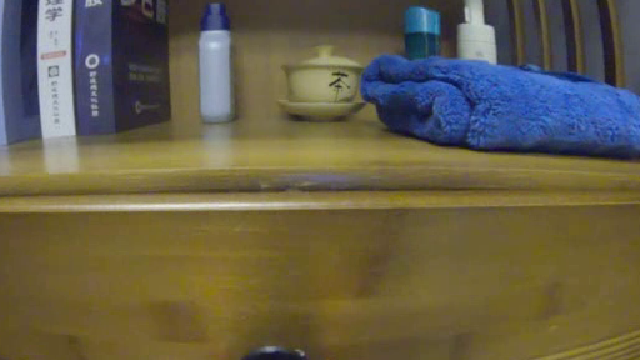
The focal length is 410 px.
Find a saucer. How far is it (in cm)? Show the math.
Location: (310, 109)
Edges: (281, 109), (357, 110)
Span in pixels = √((357 - 281)² + (110 - 109)²) = 76 px
Real span ≈ 7.2 cm
Depth = focal length × real span / span in pixels = 410 × 7.2 / 76 = 38.8 cm
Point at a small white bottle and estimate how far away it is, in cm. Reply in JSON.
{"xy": [215, 96], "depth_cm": 37.6}
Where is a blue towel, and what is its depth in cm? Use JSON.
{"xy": [460, 103], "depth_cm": 18.4}
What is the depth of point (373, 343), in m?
0.151
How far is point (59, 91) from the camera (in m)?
0.306
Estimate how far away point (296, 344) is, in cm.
14.9
